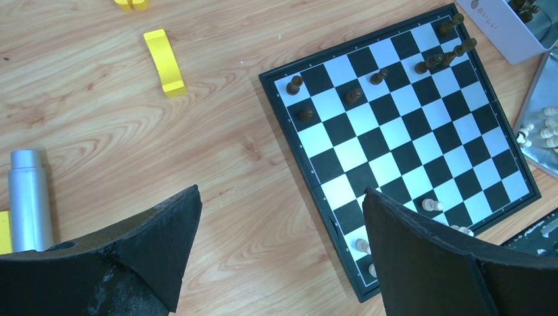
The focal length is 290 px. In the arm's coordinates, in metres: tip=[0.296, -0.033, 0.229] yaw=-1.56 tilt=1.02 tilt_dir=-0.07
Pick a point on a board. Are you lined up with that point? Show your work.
Board: pixel (417, 143)
Spot straight below the gripper: (258, 194)
Offset right in the image ~ 0.213 m
Offset up in the image ~ 0.072 m
Image right, in the arm's axes = (cos(yaw), sin(yaw)) = (cos(-1.56), sin(-1.56)) = (0.011, -1.000)
Image up, in the arm's axes = (-sin(yaw), cos(yaw)) = (1.000, 0.011)
Move = offset right * image right + offset up * image up = 0.213 * (0.011, -1.000) + 0.072 * (1.000, 0.011) = (0.074, -0.212) m
Goal = tip + move = (0.296, -0.033) + (0.074, -0.212) = (0.370, -0.245) m
Length of the move = sqrt(0.074**2 + (-0.212)**2) = 0.225 m
Lined up (within 0.02 m)? 0.225 >= 0.02, so no
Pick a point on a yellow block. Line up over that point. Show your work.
Yellow block: pixel (157, 43)
Spot straight below the gripper: (258, 194)
Offset right in the image ~ -0.128 m
Offset up in the image ~ 0.179 m
Image right, in the arm's axes = (cos(yaw), sin(yaw)) = (cos(-1.56), sin(-1.56)) = (0.011, -1.000)
Image up, in the arm's axes = (-sin(yaw), cos(yaw)) = (1.000, 0.011)
Move = offset right * image right + offset up * image up = -0.128 * (0.011, -1.000) + 0.179 * (1.000, 0.011) = (0.178, 0.130) m
Goal = tip + move = (0.296, -0.033) + (0.178, 0.130) = (0.474, 0.097) m
Length of the move = sqrt(0.178**2 + 0.130**2) = 0.220 m
Lined up before the move (within 0.02 m)? 0.220 >= 0.02, so no
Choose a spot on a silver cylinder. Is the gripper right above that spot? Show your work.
Silver cylinder: pixel (29, 209)
Spot straight below the gripper: (258, 194)
Offset right in the image ~ -0.242 m
Offset up in the image ~ -0.018 m
Image right, in the arm's axes = (cos(yaw), sin(yaw)) = (cos(-1.56), sin(-1.56)) = (0.011, -1.000)
Image up, in the arm's axes = (-sin(yaw), cos(yaw)) = (1.000, 0.011)
Move = offset right * image right + offset up * image up = -0.242 * (0.011, -1.000) + (-0.018) * (1.000, 0.011) = (-0.021, 0.242) m
Goal = tip + move = (0.296, -0.033) + (-0.021, 0.242) = (0.275, 0.209) m
Length of the move = sqrt((-0.021)**2 + 0.242**2) = 0.243 m
Lined up (within 0.02 m)? 0.243 >= 0.02, so no
